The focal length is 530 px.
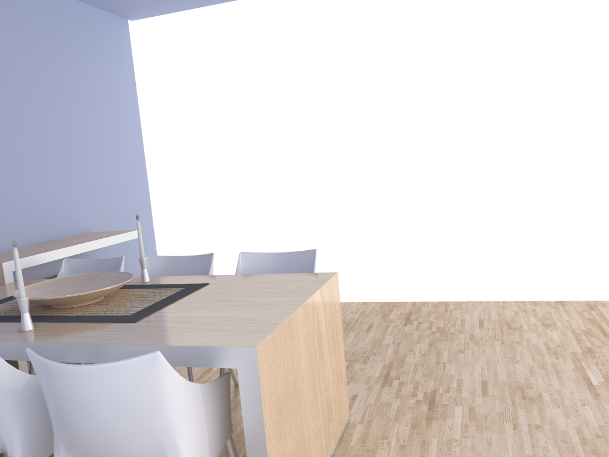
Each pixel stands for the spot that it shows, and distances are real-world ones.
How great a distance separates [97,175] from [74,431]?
10.8 ft

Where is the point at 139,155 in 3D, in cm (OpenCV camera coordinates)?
(-155, -69, 500)

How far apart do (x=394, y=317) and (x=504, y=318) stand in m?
0.80

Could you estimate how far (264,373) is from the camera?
1.61 m

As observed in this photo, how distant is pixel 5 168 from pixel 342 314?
2667 mm

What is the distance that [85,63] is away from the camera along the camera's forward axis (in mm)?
4348

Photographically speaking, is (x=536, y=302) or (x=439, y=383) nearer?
(x=439, y=383)

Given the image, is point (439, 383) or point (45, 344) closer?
point (45, 344)

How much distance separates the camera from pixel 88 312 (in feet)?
7.02

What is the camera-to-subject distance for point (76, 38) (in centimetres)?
426

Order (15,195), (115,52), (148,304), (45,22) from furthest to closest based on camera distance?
(115,52) > (45,22) > (15,195) > (148,304)

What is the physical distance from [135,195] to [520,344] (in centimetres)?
347

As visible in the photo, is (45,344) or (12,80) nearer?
(45,344)

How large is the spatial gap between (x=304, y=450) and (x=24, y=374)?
38.5 inches

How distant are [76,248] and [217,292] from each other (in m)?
1.65

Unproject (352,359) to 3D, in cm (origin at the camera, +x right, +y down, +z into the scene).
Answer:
(30, 82, 332)

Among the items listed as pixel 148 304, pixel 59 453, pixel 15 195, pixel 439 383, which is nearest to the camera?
pixel 59 453

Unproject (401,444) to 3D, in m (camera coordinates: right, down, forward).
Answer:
(0.42, 0.93, 2.30)

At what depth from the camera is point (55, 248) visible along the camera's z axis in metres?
3.41

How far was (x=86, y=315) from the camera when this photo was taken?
210 cm

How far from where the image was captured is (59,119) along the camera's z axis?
4048mm

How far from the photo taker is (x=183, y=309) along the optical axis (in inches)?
81.3

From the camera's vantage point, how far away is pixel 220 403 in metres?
1.66
